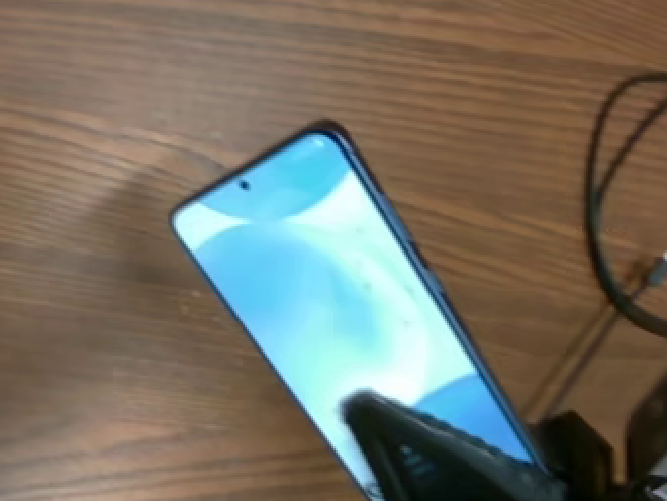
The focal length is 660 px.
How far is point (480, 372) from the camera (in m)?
0.231
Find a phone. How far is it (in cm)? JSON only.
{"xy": [298, 243], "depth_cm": 22.0}
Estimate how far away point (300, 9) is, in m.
0.375
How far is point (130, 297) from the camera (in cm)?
36.7
